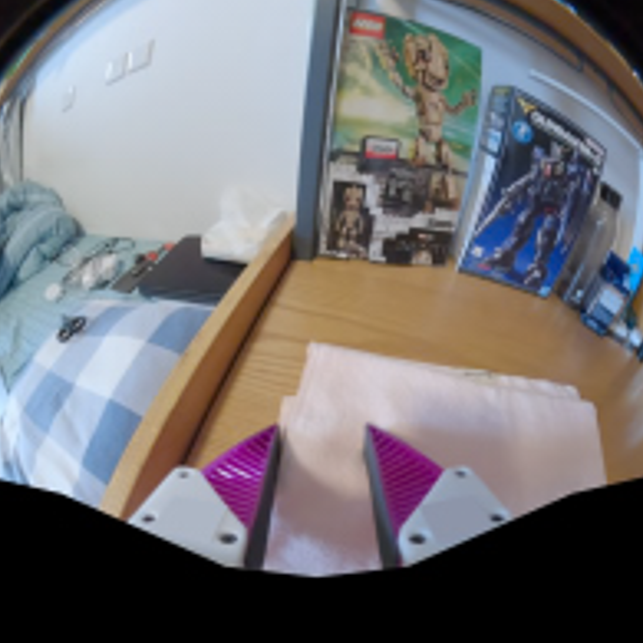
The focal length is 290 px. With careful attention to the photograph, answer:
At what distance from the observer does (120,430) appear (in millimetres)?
196

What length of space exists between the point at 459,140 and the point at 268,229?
1.228 ft

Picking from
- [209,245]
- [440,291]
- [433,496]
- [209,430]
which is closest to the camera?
[433,496]

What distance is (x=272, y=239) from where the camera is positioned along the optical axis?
349 millimetres

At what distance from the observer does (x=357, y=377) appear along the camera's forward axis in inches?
9.49

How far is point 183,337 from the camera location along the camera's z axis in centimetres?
28.6

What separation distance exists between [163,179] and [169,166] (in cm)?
4.3

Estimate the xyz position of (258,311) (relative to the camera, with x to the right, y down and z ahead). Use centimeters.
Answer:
(-6.7, -1.1, 30.4)

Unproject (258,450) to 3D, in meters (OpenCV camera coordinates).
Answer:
(-0.029, 0.061, 0.125)

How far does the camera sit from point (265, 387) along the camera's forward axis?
0.239 metres

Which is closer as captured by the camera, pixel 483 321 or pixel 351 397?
pixel 351 397

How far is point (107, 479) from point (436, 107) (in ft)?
1.730

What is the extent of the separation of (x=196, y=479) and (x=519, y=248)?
0.469 m

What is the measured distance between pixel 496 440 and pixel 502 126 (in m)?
0.360

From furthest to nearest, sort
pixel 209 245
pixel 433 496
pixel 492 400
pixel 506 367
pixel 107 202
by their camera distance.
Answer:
pixel 107 202 > pixel 209 245 > pixel 506 367 > pixel 492 400 > pixel 433 496

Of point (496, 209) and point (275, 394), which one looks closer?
point (275, 394)

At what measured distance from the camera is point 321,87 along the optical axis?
0.236 metres

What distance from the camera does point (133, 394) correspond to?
0.737ft

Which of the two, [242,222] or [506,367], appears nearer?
[506,367]

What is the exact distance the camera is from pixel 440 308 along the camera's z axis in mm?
339

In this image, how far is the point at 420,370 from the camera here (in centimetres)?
25.3

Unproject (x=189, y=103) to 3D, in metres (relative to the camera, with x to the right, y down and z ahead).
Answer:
(-0.284, -0.470, 0.436)

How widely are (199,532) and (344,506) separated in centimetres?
12.0
